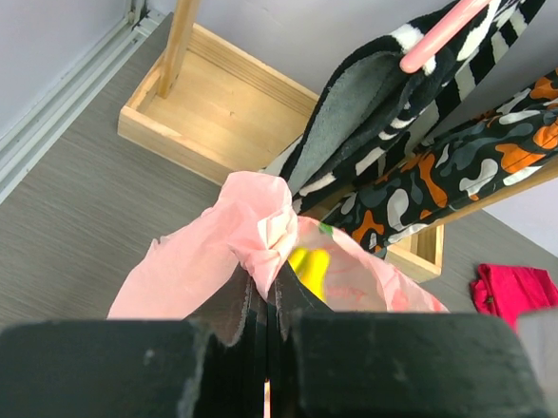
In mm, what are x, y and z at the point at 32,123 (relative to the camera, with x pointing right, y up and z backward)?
(-352, 123, -524)

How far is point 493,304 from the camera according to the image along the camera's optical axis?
2.306 feet

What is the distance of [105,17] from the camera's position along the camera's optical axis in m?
0.611

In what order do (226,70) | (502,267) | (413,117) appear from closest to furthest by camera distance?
(413,117), (226,70), (502,267)

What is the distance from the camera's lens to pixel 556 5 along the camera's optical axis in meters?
0.509

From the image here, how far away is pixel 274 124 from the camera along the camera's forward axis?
2.168 feet

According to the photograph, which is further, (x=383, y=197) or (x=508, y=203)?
(x=508, y=203)

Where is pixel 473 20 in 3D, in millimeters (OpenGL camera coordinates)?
(121, 117, -232)

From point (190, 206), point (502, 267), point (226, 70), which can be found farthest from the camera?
point (502, 267)

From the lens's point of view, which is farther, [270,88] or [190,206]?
[270,88]

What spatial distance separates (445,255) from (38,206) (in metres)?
0.688

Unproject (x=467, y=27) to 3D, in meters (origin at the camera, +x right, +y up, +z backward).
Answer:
(0.117, 0.113, -0.232)

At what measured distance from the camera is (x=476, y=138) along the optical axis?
1.017 feet

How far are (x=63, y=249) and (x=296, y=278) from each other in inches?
16.70

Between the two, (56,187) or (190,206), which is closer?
(56,187)

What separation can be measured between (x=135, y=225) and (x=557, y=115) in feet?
1.506

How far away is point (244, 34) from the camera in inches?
26.74

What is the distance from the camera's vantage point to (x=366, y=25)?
60.2 cm

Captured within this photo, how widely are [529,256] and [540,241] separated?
0.057 m

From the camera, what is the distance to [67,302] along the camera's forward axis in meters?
0.422

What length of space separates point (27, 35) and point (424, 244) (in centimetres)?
67.5

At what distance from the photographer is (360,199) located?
0.434 metres

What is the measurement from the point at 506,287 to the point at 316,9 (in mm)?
629
